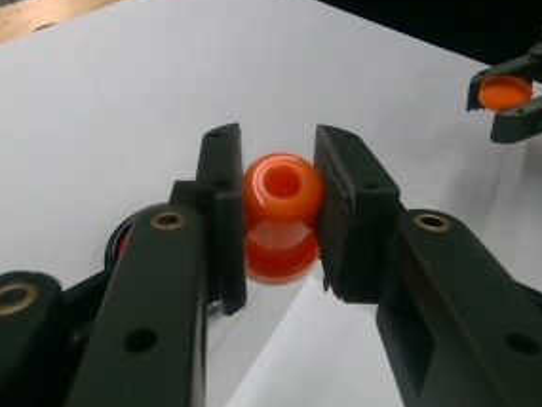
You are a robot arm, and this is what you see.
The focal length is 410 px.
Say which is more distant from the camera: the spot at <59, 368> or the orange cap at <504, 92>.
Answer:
My answer is the orange cap at <504, 92>.
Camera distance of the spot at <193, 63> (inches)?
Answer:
Looks like 14.0 inches.
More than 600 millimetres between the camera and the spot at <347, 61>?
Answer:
no
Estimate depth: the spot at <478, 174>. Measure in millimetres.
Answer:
Roughly 317 millimetres.
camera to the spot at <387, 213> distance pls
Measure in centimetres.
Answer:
8.2 centimetres, roughly.
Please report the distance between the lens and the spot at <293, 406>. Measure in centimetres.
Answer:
The spot at <293, 406> sits about 18.0 centimetres away.
